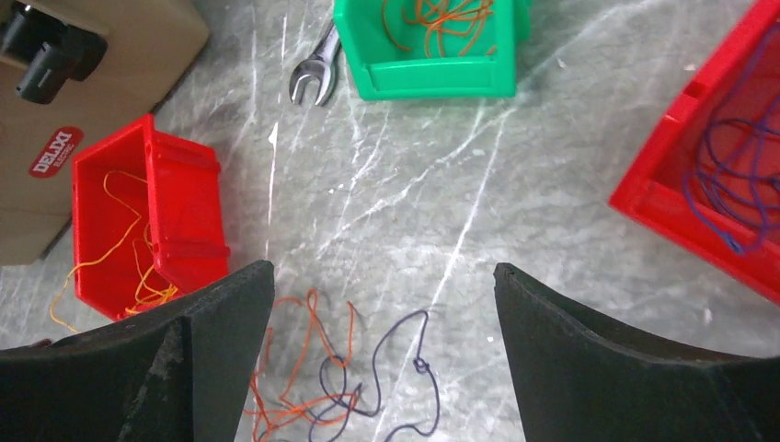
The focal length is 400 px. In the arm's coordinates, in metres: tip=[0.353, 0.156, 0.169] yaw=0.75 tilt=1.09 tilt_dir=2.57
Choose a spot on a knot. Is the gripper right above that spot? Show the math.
Knot: at (420, 366)
Spot straight below the gripper: (485, 276)
Gap right in the image ~ -0.051 m
Gap up in the image ~ -0.066 m
Image right, in the arm's axes = (cos(yaw), sin(yaw)) = (cos(0.75), sin(0.75)) = (0.732, 0.682)
Image up, in the arm's axes = (-sin(yaw), cos(yaw)) = (-0.682, 0.732)
Move = gap right * image right + gap up * image up = -0.051 * (0.732, 0.682) + (-0.066) * (-0.682, 0.732) = (0.008, -0.083) m
Goal = tip + move = (0.353, 0.156) + (0.008, -0.083) = (0.361, 0.073) m
Length of the move = sqrt(0.008**2 + (-0.083)**2) = 0.083 m
Lined up (within 0.02 m)? 0.083 >= 0.02, so no
